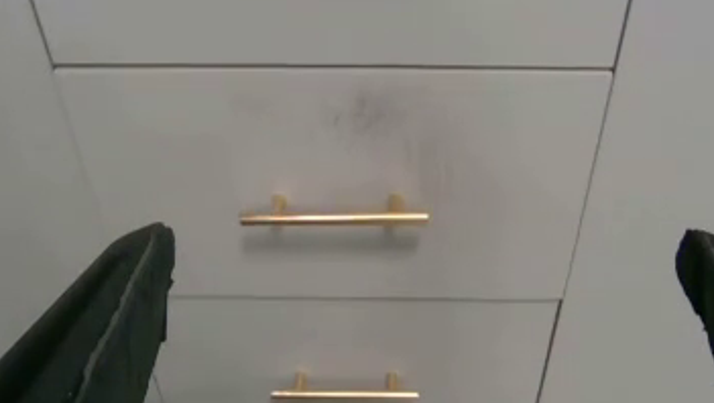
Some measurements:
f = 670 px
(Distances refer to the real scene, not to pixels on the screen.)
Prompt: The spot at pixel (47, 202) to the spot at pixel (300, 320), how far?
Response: 266 mm

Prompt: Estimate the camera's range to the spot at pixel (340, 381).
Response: 763 mm

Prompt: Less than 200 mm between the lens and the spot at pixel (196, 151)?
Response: no

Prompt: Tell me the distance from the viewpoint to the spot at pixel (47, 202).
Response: 609 mm

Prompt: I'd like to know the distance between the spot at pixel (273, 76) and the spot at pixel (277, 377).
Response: 382 mm

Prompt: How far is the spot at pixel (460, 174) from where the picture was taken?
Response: 575 mm

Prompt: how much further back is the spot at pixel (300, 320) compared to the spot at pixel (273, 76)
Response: 176 mm

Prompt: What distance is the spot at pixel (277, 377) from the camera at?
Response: 759 mm

